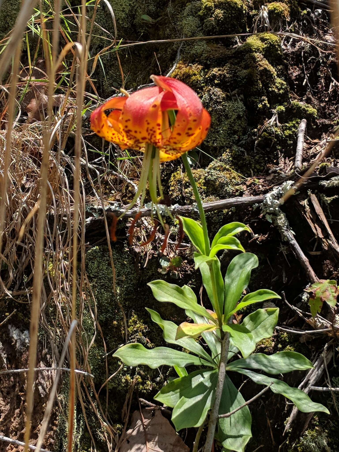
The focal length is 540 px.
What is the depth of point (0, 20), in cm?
69.2
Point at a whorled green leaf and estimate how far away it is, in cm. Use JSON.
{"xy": [157, 357], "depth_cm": 46.7}
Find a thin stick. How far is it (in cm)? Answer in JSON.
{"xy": [189, 208], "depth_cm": 56.0}
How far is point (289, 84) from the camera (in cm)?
64.8
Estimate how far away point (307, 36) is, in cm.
67.1
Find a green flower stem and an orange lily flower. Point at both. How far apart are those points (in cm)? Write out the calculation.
Green flower stem: at (198, 203), depth ~ 41.2 cm
Orange lily flower: at (153, 132), depth ~ 39.4 cm
Difference in the image plane ~ 6.1 cm
Depth difference = 41.2 - 39.4 = 1.8 cm
Distance = sqrt(difference in the image plane**2 + depth difference**2) = sqrt(6.1**2 + 1.8**2) = 6.4 cm
